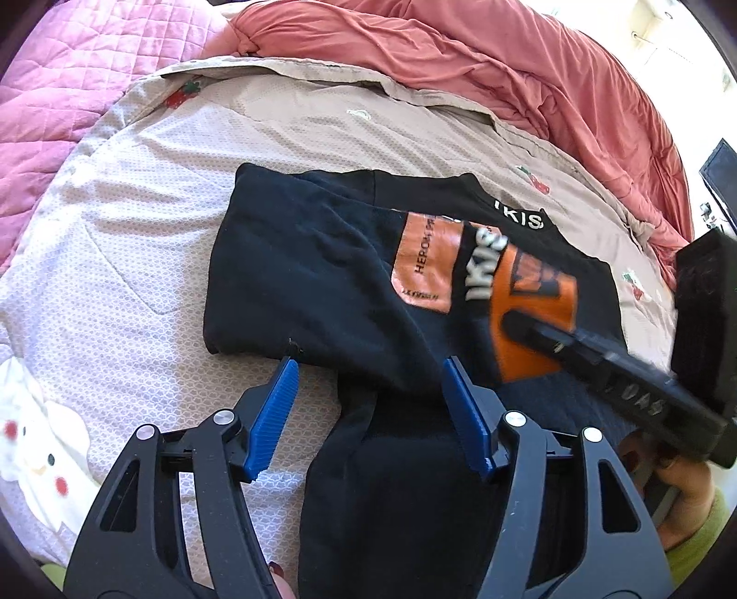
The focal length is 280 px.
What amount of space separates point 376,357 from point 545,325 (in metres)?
0.10

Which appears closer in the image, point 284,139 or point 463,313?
point 463,313

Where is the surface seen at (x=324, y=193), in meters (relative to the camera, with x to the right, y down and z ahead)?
(-0.031, -0.071, 0.191)

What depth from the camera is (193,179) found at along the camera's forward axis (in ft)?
0.69

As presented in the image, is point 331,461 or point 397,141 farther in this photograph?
point 397,141

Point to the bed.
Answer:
(115, 221)

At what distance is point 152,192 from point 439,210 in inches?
10.52

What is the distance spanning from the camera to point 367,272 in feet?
0.54

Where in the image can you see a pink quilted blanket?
(55, 92)

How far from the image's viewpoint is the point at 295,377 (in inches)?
4.44

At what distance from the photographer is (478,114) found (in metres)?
0.43

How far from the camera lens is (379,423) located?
0.14 m

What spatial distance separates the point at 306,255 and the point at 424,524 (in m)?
0.16

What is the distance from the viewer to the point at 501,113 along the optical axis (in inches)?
19.42

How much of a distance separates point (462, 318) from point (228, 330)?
135 millimetres

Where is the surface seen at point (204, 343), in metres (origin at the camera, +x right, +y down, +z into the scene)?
(-0.089, 0.027, 0.136)

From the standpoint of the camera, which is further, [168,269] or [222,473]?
[168,269]

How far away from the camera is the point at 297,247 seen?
163mm

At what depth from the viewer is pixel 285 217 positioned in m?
0.17

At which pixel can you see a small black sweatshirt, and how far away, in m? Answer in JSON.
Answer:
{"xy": [323, 277], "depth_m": 0.158}

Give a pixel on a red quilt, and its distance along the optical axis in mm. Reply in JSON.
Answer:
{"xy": [461, 60], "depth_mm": 401}
